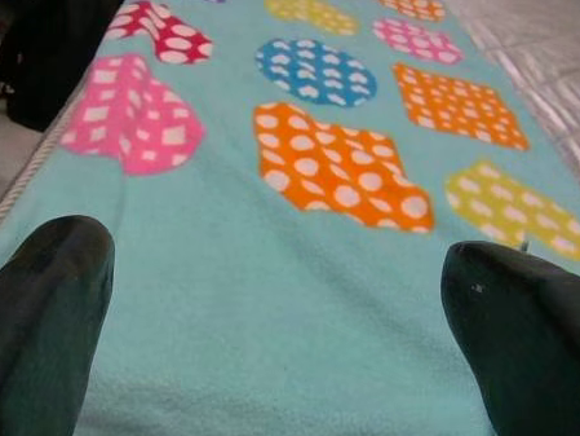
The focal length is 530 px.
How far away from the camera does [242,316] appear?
0.28m

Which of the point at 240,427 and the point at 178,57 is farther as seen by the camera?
the point at 178,57

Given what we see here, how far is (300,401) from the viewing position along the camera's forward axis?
0.25m

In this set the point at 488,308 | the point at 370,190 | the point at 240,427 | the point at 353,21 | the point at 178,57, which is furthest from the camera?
the point at 353,21

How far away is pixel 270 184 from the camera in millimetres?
371

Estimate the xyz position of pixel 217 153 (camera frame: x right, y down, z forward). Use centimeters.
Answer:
(-5.3, -4.7, 38.1)

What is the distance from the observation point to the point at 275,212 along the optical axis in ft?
1.15

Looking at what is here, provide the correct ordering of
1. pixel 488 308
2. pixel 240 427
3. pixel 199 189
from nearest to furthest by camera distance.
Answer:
1. pixel 488 308
2. pixel 240 427
3. pixel 199 189

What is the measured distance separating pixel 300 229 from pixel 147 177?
4.16 inches

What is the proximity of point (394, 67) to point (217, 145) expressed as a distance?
0.996 feet

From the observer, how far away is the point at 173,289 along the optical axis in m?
0.28

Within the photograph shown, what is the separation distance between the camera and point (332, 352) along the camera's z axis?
10.93 inches

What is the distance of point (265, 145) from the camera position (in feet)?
1.34

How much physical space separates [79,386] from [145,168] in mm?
277

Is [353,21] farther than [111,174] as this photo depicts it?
Yes

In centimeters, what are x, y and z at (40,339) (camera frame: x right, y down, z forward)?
(-3.1, 1.5, 6.4)

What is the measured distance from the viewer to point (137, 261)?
0.934 feet

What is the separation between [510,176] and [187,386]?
37.0cm

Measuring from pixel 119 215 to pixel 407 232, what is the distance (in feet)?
0.65

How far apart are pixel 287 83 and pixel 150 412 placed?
1.163ft

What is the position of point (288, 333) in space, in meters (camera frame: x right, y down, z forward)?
(-0.001, 0.061, 0.279)

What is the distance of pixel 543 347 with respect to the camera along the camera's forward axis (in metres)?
0.07

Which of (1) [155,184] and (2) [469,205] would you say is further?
(2) [469,205]
